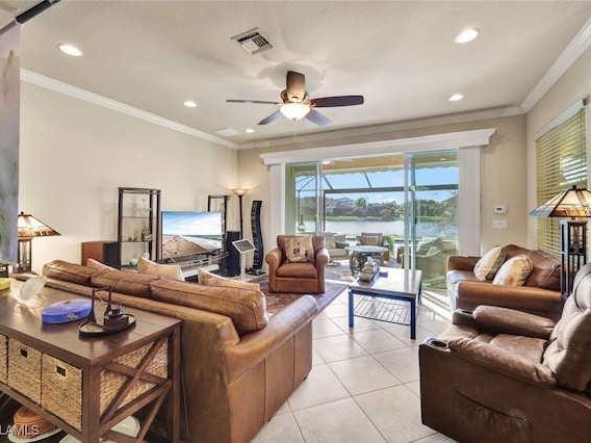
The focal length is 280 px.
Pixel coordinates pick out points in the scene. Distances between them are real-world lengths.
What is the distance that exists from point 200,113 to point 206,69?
1484mm

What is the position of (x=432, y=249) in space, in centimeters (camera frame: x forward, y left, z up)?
(473, -230, -46)

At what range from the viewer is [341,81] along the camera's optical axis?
3318mm

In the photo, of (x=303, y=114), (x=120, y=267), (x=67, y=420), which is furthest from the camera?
(x=120, y=267)

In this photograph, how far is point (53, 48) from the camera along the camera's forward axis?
2.74 meters

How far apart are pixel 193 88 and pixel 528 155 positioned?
4673 millimetres

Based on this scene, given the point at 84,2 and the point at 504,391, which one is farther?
the point at 84,2

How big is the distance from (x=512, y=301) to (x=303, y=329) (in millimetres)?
1859

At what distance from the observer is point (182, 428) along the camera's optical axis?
1562mm

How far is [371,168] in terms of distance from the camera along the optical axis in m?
7.50

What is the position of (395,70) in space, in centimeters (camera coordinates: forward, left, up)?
(306, -109, 164)

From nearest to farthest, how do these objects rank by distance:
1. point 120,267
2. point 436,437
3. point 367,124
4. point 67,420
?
point 67,420, point 436,437, point 120,267, point 367,124

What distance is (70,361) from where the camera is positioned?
1.10m

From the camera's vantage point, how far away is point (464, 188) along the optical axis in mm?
4371

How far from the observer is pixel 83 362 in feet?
3.45

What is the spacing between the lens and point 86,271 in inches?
81.8

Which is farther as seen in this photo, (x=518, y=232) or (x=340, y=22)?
(x=518, y=232)

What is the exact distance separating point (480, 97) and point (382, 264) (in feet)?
13.3

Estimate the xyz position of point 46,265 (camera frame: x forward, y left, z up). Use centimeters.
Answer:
(228, 196, -35)

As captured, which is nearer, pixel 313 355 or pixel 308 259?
pixel 313 355

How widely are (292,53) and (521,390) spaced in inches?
118

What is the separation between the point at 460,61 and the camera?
288 centimetres

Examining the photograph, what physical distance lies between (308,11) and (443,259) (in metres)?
4.09
